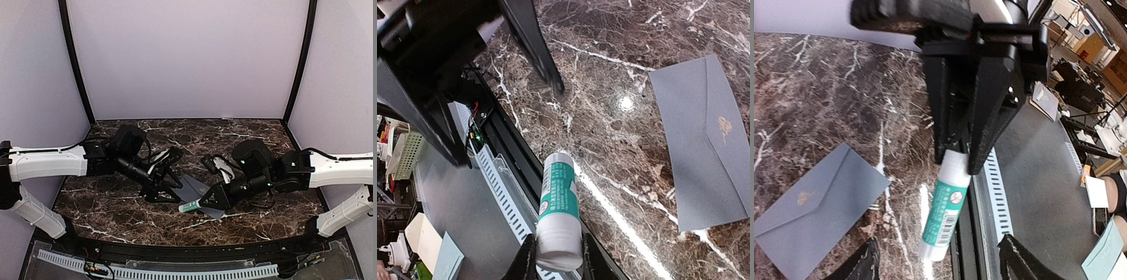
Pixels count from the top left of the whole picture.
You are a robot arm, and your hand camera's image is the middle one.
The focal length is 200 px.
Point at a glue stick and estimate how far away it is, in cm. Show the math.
Location: (559, 199)
Edge pixels: (539, 212), (578, 212)
Apparent span = 578 - 539 = 39 px
Real span ≈ 2.1 cm
Depth = focal length * real span / apparent span = 200 * 2.1 / 39 = 10.8 cm
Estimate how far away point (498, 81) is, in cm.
45.2
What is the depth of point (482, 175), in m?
0.407
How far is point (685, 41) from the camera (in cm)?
23.3
